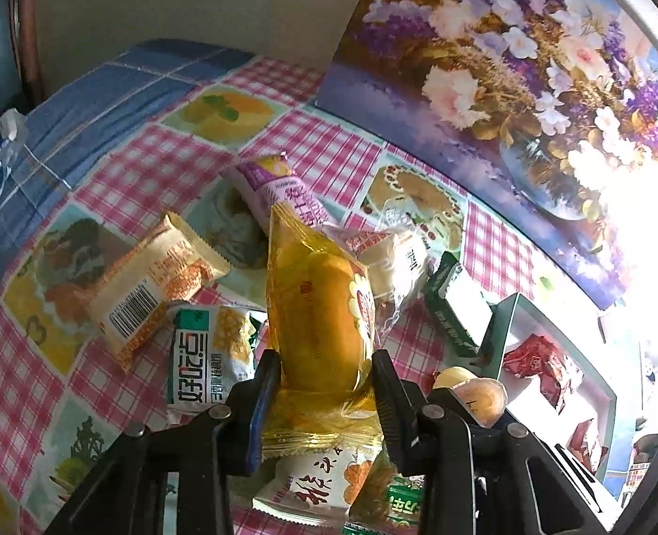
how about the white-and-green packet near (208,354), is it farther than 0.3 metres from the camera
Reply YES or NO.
NO
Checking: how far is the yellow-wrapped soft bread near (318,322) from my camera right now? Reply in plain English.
Along the camera's viewing axis, the yellow-wrapped soft bread near (318,322) is 0.108 metres out.
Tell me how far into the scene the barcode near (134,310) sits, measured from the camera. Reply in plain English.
The barcode near (134,310) sits 0.145 metres from the camera.
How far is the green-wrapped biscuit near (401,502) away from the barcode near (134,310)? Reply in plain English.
The distance of the green-wrapped biscuit near (401,502) from the barcode near (134,310) is about 0.207 metres.
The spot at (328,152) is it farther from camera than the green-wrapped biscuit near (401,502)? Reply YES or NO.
YES
